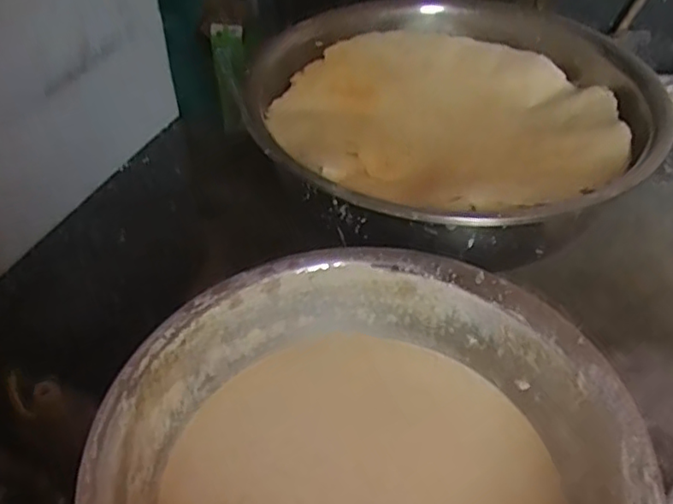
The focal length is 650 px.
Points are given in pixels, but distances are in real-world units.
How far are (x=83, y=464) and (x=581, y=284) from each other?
1286mm

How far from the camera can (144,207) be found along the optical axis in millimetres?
1426

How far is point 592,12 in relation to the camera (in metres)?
1.96

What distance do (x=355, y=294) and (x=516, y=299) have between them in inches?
8.16

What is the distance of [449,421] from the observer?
2.860 feet

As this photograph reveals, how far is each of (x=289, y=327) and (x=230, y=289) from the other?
0.11 meters

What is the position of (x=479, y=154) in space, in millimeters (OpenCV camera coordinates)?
(237, -163, 1090)

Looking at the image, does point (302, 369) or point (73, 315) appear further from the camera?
point (73, 315)

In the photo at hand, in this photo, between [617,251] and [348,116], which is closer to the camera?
[348,116]

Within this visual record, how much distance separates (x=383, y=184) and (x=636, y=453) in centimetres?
52.5

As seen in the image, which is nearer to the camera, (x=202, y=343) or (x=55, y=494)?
(x=202, y=343)

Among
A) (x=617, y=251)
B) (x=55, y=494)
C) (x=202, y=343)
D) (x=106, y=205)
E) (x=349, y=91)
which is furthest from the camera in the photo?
(x=617, y=251)

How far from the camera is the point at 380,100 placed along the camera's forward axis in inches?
45.63

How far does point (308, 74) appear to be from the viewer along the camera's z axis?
117.7cm

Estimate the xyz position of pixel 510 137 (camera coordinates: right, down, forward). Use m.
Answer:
(0.296, -0.194, 1.114)

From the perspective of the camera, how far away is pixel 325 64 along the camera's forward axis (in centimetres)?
118.1

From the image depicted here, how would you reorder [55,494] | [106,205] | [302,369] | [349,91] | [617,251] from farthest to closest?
[617,251] → [106,205] → [349,91] → [55,494] → [302,369]

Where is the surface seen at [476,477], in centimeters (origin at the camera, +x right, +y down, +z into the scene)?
(17.8, 28.6, 83.5)

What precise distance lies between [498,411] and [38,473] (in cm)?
71.1

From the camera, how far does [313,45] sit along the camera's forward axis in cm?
116.7

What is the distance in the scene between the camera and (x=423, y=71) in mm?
1214

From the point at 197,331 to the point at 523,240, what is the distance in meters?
0.46

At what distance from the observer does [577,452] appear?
2.332 feet
